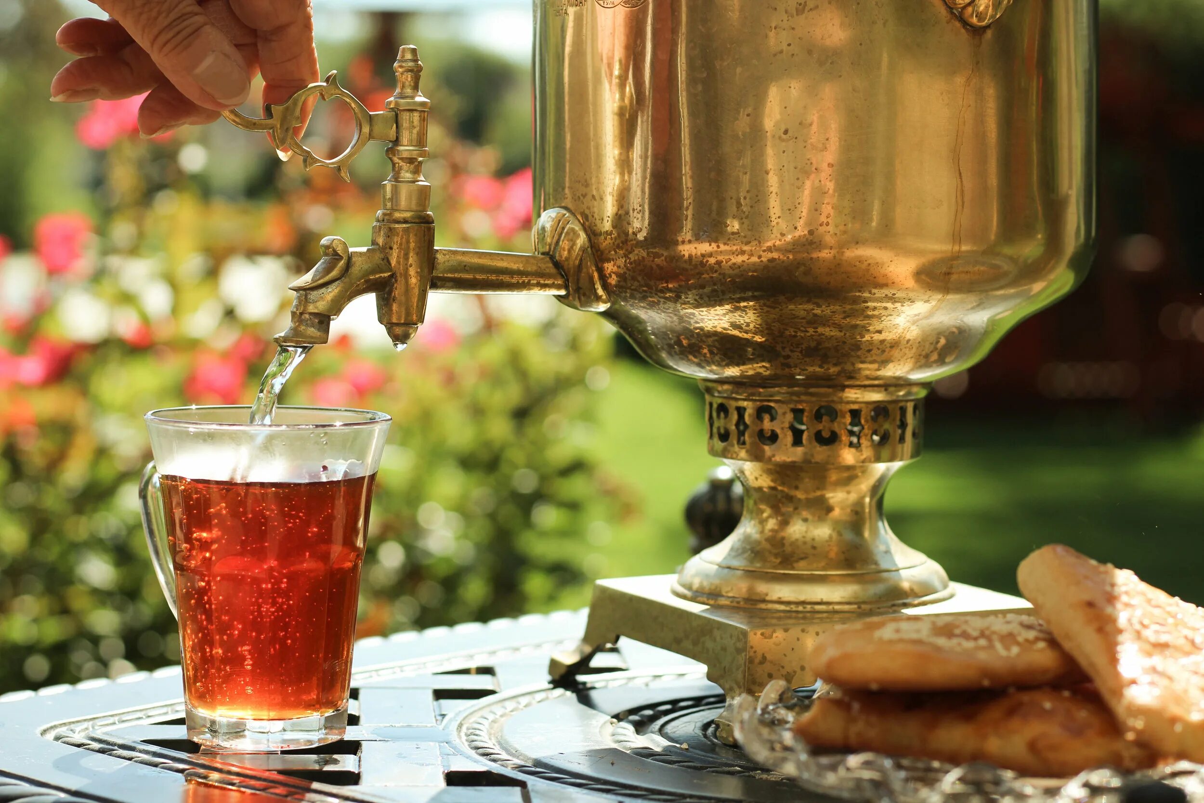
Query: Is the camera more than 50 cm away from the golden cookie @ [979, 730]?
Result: Yes.
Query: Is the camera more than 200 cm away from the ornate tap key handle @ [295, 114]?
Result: No.
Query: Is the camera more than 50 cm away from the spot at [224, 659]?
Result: Yes.
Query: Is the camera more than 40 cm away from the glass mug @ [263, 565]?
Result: Yes.
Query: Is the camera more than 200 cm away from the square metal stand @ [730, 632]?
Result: No.
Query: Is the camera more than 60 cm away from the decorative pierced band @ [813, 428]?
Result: Yes.
